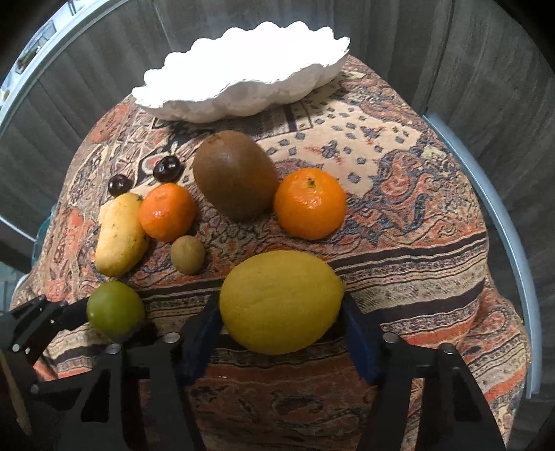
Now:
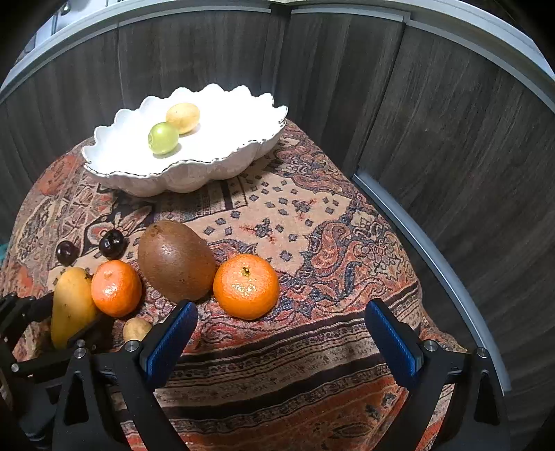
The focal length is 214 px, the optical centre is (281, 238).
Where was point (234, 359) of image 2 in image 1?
hidden
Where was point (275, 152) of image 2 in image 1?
[340, 82]
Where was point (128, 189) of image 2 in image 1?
[185, 116]
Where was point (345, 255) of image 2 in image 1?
[416, 185]
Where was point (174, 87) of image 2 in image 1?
[225, 28]
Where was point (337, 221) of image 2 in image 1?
[408, 151]
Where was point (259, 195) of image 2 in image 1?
[326, 119]
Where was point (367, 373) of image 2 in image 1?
[427, 321]
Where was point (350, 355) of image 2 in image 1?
[413, 295]
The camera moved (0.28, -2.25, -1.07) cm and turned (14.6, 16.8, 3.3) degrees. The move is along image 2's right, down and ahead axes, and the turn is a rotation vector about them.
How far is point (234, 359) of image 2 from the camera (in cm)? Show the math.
In image 1: hidden, so can't triangulate
Estimated depth ≈ 13.3 cm
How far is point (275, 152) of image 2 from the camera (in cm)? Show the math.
In image 1: (340, 82)
Lens distortion: too large to triangulate
Estimated depth ≈ 29.5 cm
